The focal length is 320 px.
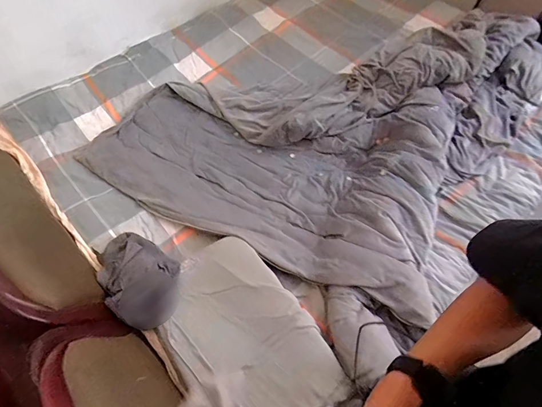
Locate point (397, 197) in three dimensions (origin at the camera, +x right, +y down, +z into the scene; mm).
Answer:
(405, -19, 1028)

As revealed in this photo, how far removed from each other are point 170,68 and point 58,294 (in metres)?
1.153

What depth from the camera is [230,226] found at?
1.071m

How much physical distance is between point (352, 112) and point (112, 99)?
1.026 meters

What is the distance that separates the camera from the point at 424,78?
50.63 inches

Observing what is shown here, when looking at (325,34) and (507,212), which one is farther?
(325,34)

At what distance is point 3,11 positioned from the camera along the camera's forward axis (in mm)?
1189

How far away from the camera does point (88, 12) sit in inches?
53.23

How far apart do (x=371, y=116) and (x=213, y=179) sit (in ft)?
2.184

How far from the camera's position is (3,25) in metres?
1.214

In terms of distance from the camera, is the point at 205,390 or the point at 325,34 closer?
the point at 205,390

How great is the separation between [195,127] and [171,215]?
41.5 centimetres

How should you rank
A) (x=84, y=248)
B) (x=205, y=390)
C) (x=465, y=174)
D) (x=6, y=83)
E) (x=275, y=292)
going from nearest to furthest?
(x=205, y=390) < (x=275, y=292) < (x=84, y=248) < (x=465, y=174) < (x=6, y=83)

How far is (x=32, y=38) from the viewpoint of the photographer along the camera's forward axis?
127.7cm

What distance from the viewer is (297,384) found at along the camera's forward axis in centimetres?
80.3

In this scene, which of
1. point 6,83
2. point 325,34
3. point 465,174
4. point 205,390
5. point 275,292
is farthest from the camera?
point 325,34

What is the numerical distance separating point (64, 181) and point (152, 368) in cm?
75.9

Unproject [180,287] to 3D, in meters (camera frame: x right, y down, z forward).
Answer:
(-0.261, 0.242, 0.925)

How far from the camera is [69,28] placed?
1.314 meters

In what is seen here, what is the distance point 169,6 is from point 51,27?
0.524 meters

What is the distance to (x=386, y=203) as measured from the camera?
1.005 m

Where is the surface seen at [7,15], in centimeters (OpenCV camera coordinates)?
(-99.0, -70.7, 119.9)

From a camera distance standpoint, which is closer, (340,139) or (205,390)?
(205,390)
